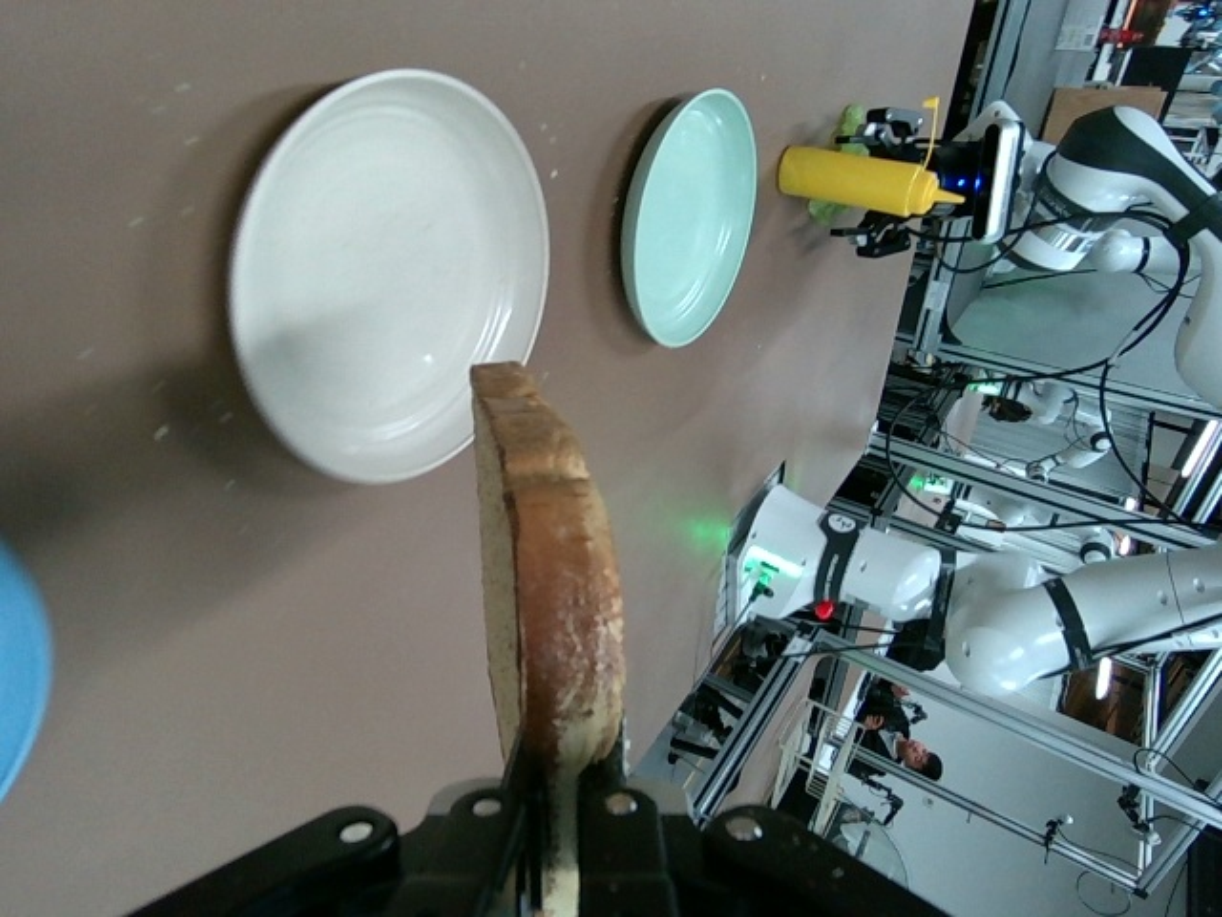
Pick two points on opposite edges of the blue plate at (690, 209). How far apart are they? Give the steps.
Real size ≈ 19.7 cm
Edge pixels: (661, 343), (715, 89)
Size in the image = sqrt((715 - 661)^2 + (343 - 89)^2) = 260 px
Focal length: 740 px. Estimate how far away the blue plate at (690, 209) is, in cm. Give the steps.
Depth = focal length * real size / size in the image = 740 * 19.7 / 260 = 56.1 cm
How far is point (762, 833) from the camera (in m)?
0.106
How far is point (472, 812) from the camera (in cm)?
11.5
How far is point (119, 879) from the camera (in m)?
0.361
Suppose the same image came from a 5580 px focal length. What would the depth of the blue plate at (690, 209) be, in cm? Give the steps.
Depth = focal length * real size / size in the image = 5580 * 19.7 / 260 = 422.8 cm
